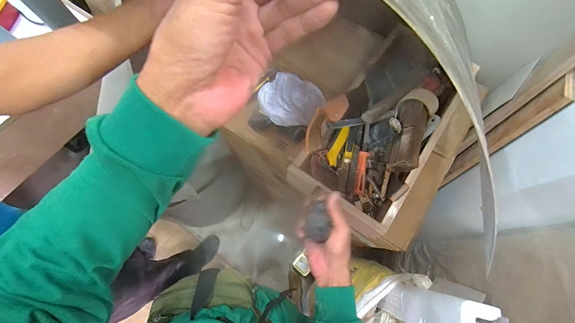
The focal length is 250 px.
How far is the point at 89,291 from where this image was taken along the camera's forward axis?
24.6 centimetres

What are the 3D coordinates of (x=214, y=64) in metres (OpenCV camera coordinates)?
(-0.048, -0.064, 0.162)

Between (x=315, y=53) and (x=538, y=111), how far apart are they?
0.584 m

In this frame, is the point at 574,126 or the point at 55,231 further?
the point at 574,126

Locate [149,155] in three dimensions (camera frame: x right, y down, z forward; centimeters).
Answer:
(-10.4, -0.5, 18.5)

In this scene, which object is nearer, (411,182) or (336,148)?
(411,182)

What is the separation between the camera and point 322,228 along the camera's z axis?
0.420 metres

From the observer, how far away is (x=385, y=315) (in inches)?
26.24

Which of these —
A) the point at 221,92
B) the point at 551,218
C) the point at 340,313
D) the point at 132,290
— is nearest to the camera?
the point at 221,92

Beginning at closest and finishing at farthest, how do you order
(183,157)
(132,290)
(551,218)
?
(183,157) → (551,218) → (132,290)

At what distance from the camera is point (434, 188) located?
2.118 ft

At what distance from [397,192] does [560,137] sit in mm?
282

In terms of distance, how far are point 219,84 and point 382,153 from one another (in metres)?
0.528

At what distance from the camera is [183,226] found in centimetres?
140.5

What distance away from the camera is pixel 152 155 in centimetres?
18.6

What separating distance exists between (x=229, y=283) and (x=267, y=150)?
0.368 metres

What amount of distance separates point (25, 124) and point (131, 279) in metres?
0.630

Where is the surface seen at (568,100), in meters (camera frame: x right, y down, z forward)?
(0.527, -0.114, 0.461)

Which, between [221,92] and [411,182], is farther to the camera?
[411,182]

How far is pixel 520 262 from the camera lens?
1.546 feet

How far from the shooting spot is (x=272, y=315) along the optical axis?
48.7cm

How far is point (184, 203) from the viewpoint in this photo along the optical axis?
1393mm

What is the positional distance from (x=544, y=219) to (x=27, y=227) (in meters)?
0.760
